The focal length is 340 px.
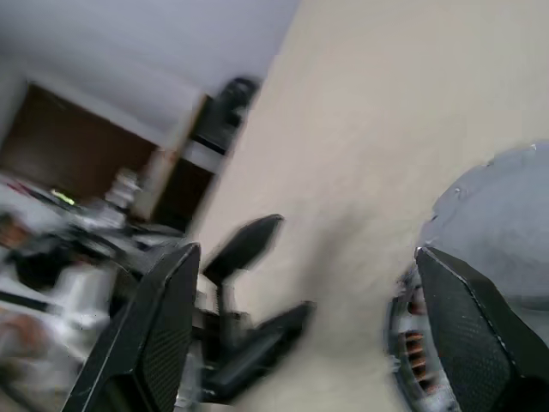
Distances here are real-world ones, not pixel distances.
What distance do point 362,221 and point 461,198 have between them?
0.290 feet

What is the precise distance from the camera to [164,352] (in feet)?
0.236

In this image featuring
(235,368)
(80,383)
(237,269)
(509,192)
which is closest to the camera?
(80,383)

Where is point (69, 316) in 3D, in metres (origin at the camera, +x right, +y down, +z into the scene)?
(-0.101, 0.056, 0.169)

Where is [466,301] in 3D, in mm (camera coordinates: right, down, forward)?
(45, 22, 77)

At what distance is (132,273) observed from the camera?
0.209 metres

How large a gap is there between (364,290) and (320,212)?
0.289 ft

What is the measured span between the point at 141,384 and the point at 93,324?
130 mm

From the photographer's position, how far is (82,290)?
0.176m

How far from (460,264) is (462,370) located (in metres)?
0.025

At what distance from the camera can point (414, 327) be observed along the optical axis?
139 millimetres

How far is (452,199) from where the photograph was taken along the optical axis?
14.5 cm

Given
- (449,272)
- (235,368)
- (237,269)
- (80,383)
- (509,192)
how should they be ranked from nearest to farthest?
(80,383) → (449,272) → (509,192) → (235,368) → (237,269)

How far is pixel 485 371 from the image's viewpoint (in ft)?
0.224

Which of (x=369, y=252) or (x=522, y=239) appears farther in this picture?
(x=369, y=252)

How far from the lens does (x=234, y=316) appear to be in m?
0.213

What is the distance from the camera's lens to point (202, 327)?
0.654 feet

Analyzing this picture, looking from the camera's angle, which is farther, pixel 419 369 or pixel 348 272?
pixel 348 272

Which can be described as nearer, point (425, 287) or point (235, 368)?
point (425, 287)

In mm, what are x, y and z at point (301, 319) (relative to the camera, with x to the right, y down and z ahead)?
(16, 58, 169)

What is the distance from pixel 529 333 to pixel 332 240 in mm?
175

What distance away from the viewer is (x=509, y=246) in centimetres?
11.0
